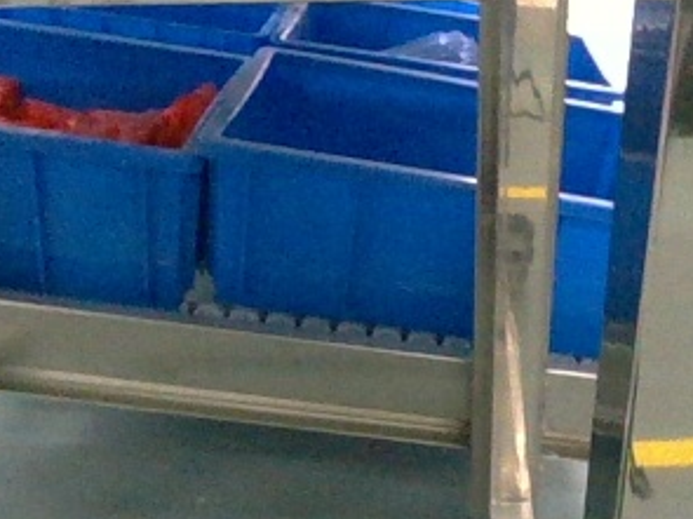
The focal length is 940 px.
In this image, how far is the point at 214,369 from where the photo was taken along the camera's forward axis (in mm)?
916

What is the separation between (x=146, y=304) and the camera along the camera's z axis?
94.4 cm

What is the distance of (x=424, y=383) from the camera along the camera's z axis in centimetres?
90.5

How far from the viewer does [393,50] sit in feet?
4.756

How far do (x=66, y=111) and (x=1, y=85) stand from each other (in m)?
0.095

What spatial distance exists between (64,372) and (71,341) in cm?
3.8

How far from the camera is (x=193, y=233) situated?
930 mm

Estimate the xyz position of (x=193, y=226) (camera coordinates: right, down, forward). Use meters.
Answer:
(-0.143, -0.029, 0.922)

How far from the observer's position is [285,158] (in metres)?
0.873

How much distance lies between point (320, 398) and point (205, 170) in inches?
9.56

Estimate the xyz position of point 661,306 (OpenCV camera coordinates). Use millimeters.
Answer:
(63, 9, 183)

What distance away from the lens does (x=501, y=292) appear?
0.742 metres

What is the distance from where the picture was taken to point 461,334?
0.950 m

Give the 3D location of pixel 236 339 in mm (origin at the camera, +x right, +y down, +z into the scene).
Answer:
(-102, 77, 896)

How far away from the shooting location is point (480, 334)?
800 millimetres
